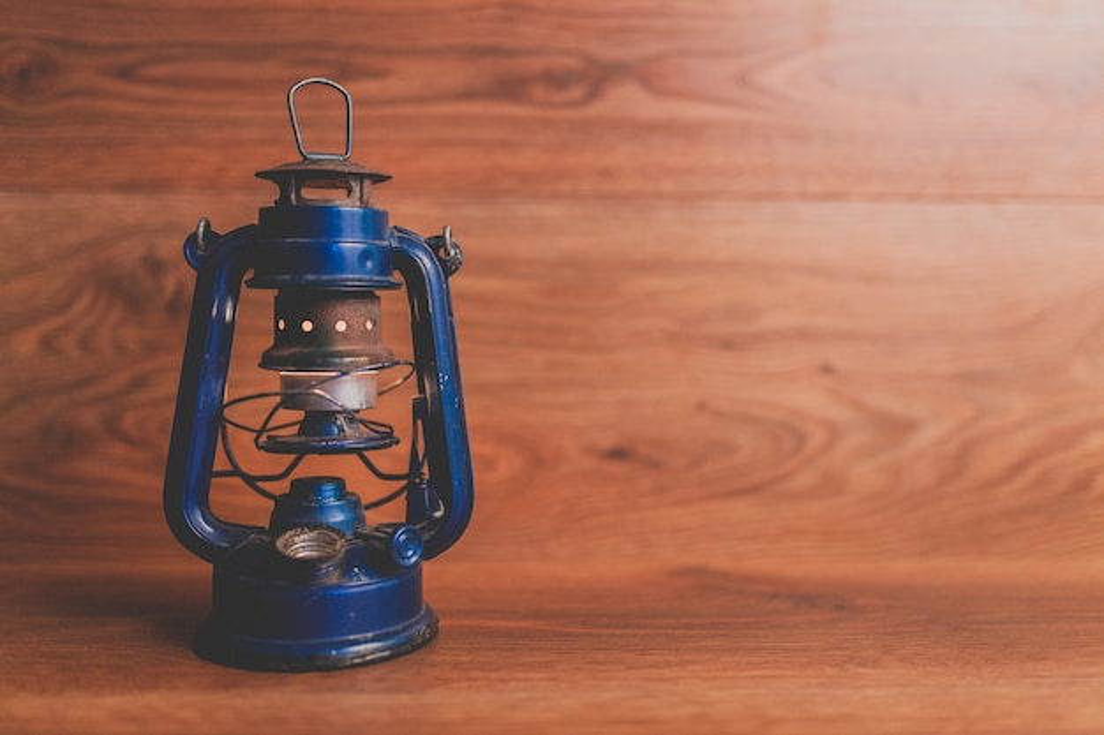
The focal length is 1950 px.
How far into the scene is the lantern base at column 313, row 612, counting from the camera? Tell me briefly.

80.2 centimeters or so.

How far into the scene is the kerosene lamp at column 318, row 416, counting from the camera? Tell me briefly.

84.2 centimeters or so.

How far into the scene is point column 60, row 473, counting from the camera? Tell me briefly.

95.6 centimeters or so.

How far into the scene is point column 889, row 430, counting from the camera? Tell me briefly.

97.2 centimeters or so.

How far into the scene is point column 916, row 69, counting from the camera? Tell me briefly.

96.1 centimeters or so.

